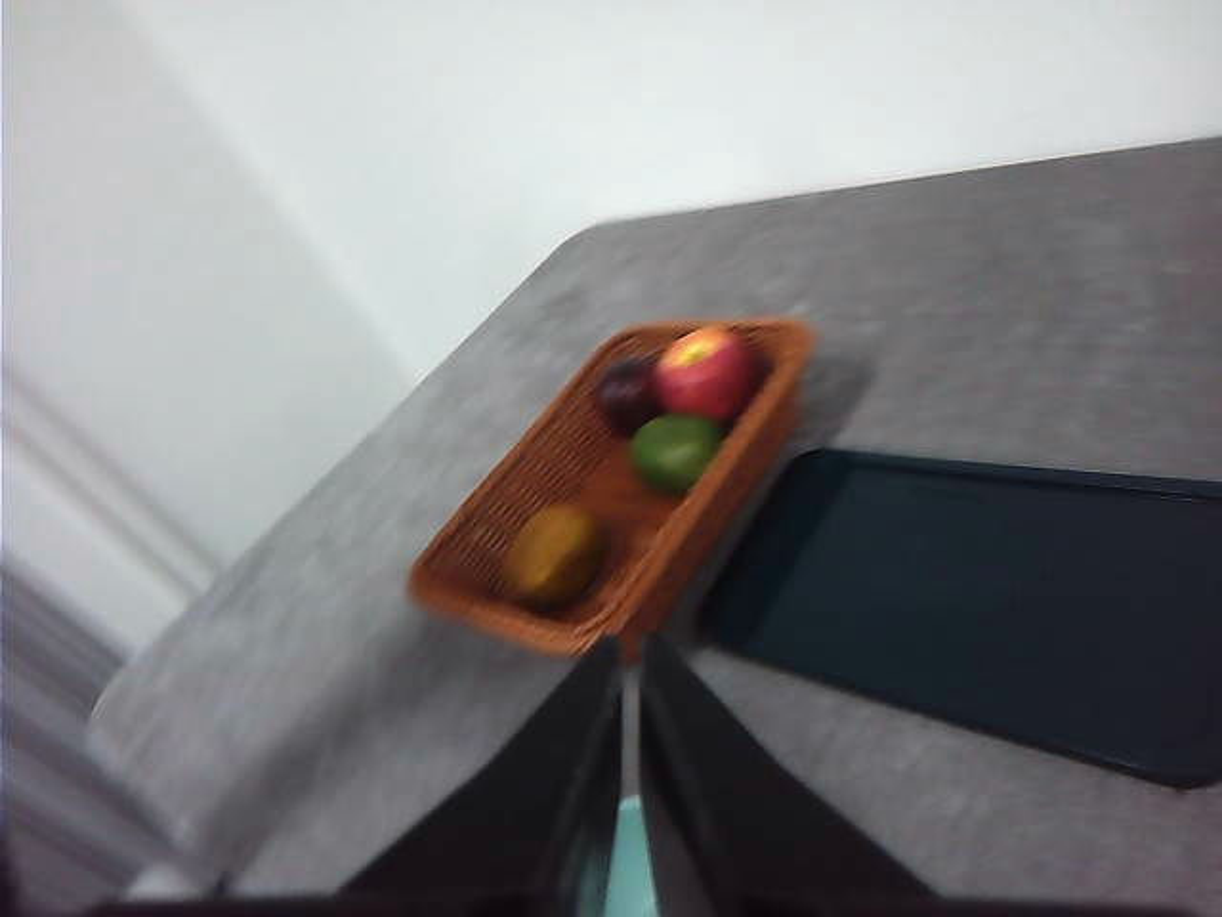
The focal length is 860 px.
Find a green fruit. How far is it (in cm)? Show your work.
Position in the image: (676, 444)
Endpoints: (653, 486), (689, 415)
Size in the image = sqrt((689 - 653)^2 + (486 - 415)^2) = 80 px
Real size: about 5.4 cm
Depth = focal length * real size / size in the image = 860 * 5.4 / 80 = 58.0 cm
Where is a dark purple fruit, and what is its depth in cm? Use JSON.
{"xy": [625, 396], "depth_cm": 61.5}
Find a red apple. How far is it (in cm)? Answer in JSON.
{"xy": [707, 373], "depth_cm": 57.6}
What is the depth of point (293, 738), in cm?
59.8
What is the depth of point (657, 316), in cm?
82.1
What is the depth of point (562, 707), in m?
0.098
